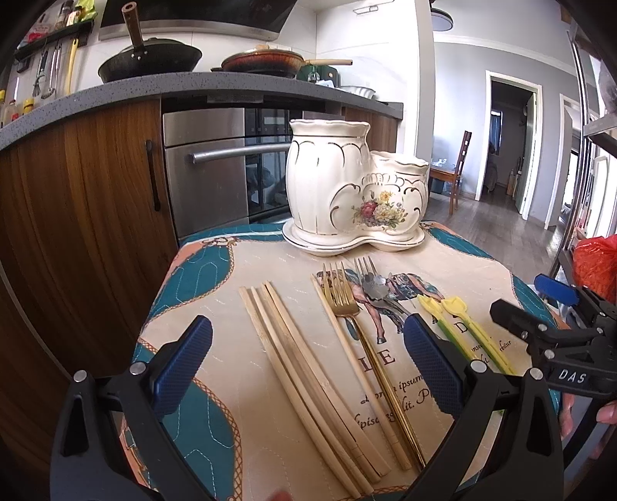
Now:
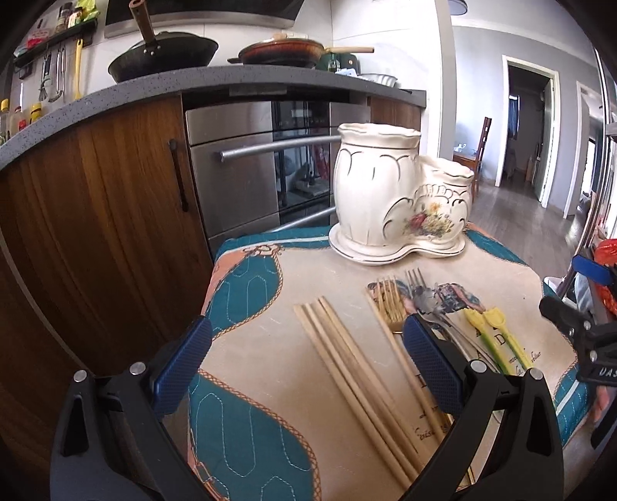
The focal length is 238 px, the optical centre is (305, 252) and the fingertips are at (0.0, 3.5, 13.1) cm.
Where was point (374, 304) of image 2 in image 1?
[320, 289]
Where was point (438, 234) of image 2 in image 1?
[392, 224]
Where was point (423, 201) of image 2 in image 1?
[372, 189]
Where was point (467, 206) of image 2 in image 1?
[422, 196]
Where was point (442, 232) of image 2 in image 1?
[395, 222]
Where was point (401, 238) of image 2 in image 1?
[352, 227]
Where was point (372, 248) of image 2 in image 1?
[322, 237]
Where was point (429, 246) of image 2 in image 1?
[384, 238]
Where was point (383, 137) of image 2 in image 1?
[327, 125]
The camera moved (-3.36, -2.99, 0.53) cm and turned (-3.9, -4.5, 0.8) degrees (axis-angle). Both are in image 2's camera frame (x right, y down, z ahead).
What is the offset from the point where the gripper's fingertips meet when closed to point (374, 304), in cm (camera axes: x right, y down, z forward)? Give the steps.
In image 1: (320, 289)
Lens distortion: too large to triangulate
Estimated depth ~ 21.6 cm
Right of the camera ~ 6.6 cm
Down from the camera ~ 4.9 cm
Offset = (right, down, depth) - fingertips = (6.6, 4.9, 21.6) - (0.0, 3.5, 13.1) = (6.6, 1.4, 8.5) cm
Would the fingertips close on that exact spot? no
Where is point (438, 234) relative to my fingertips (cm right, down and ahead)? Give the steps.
In image 1: (392, 224)
Lens distortion: significant, but it mostly cancels in the depth
Without the rotation = (392, 224) rotated by (3.9, 4.5, -0.8) degrees = (414, 205)
Disparity in y = 205 - 234 = -29 px
Pixels from centre = 205 - 252 = -47 px
Depth = (focal length * move down - pixels from centre * move ahead) / disparity = (238 * (-2.99) - (-47) * 0.53) / (-29) = (-711.62 - (-24.91)) / (-29) = -686.71 / (-29) = 23.7 cm
Right of the camera ~ 14.9 cm
Down from the camera ~ -2.1 cm
Offset = (right, down, depth) - fingertips = (14.9, -2.1, 23.7) - (0.0, 3.5, 13.1) = (14.9, -5.6, 10.6) cm
Would the fingertips close on that exact spot? no
